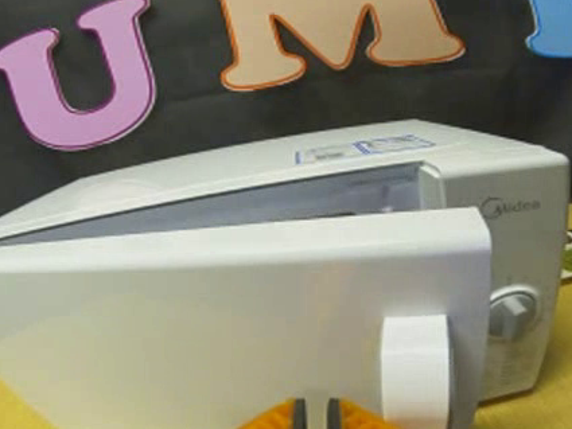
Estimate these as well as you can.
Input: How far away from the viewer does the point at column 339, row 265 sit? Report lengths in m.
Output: 0.131 m.
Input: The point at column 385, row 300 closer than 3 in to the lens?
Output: No.
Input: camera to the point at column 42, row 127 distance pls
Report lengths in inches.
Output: 23.3 in.
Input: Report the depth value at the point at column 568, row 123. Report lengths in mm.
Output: 558 mm.
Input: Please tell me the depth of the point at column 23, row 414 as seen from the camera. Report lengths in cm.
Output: 34.4 cm.
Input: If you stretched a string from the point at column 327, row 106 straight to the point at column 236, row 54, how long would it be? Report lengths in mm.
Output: 159 mm.
